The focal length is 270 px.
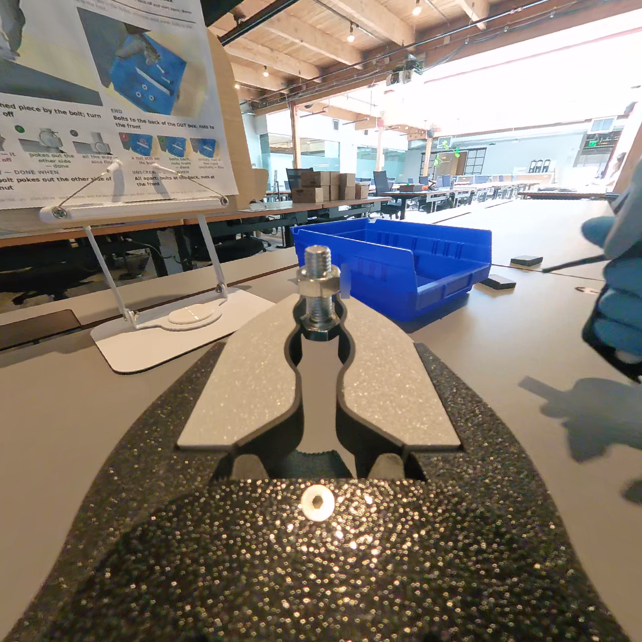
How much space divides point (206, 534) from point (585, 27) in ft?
23.426

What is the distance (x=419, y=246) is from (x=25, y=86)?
56.0 centimetres

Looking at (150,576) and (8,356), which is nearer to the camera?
(150,576)

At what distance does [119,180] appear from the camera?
327 mm

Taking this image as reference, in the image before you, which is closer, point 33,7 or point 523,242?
point 33,7

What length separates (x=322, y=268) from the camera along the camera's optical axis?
100 millimetres

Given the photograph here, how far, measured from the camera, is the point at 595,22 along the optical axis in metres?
3.829

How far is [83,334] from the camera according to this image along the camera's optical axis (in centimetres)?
37.0

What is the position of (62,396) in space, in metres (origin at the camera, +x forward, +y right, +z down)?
(0.259, -0.249, 0.073)

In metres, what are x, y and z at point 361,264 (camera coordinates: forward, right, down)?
(0.396, 0.059, -0.083)

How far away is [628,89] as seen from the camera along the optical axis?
4.247 metres

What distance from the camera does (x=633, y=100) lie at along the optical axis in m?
4.299

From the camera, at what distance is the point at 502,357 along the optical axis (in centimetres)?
30.1

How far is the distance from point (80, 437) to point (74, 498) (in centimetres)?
5.8

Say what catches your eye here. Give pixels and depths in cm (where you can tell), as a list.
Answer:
- steel bolt [317, 255]: 9.7 cm
- white document stand [167, 333]: 36.1 cm
- blue bin [448, 274]
- instruction sheet [104, 104]: 30.7 cm
- hex nut [318, 283]: 10.1 cm

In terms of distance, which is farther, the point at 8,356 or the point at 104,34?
the point at 8,356

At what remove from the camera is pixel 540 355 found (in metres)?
0.301

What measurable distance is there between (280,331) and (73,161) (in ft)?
1.219
